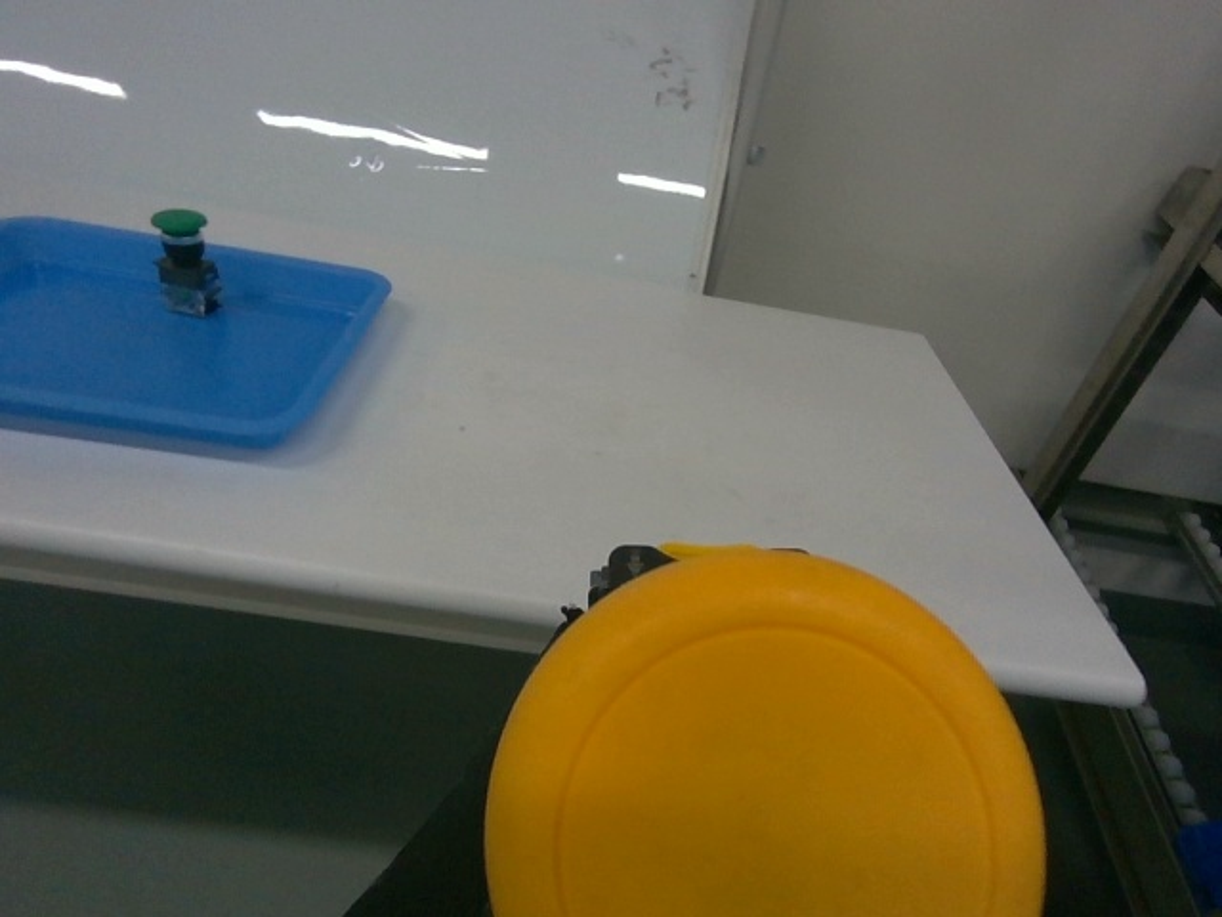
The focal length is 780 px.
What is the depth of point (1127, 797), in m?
0.995
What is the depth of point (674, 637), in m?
0.079
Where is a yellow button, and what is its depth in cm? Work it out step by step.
Pixel: (760, 736)
Edge pixels: (505, 732), (1018, 732)
Span in pixels = 1018 - 505 = 513 px
Physical span ≈ 4.9 cm
Depth = focal length · physical span / span in pixels = 780 · 4.9 / 513 = 7.5 cm
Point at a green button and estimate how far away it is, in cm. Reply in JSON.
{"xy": [180, 224], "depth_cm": 57.0}
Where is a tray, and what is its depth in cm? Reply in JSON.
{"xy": [62, 287], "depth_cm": 61.4}
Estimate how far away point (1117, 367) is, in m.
1.047
